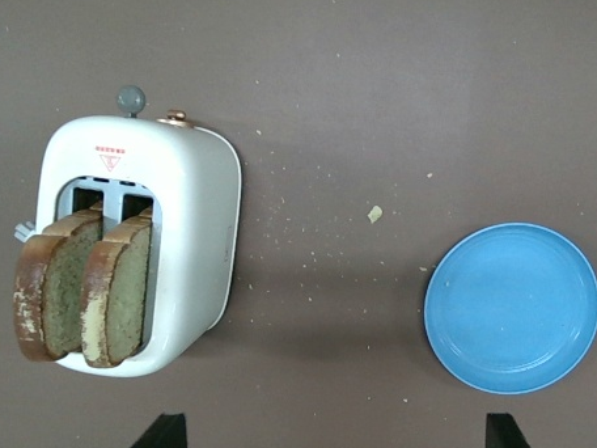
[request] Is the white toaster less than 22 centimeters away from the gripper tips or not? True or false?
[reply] false
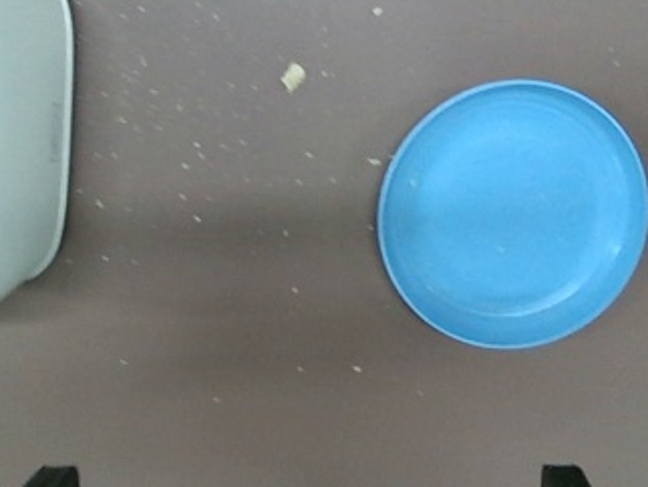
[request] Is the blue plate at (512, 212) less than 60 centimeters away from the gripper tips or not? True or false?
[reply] true
